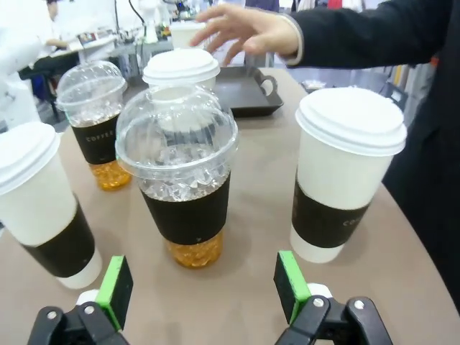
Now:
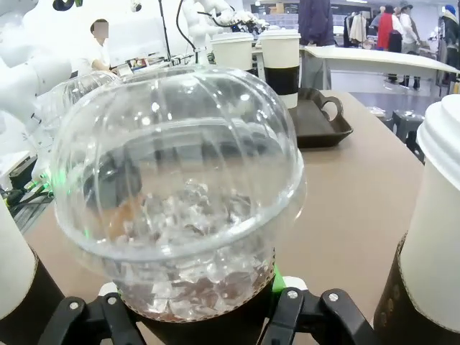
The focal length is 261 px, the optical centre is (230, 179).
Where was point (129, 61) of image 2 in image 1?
[79, 35]
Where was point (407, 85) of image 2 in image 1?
hidden
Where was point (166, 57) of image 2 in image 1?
[114, 31]
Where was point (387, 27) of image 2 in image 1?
[335, 5]
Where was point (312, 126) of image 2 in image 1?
[252, 100]
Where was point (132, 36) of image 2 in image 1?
[83, 10]
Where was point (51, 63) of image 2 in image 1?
[23, 44]
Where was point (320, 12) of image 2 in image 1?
out of view
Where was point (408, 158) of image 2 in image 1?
hidden
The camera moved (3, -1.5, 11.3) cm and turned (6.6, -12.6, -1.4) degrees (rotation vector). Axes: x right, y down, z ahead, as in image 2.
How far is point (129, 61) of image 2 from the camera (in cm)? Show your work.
In image 1: (79, 35)
Lens distortion: too large to triangulate
Estimated depth ≈ 194.1 cm
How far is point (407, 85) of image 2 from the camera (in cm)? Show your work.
In image 1: hidden, so can't triangulate
Estimated depth ≈ 408.8 cm
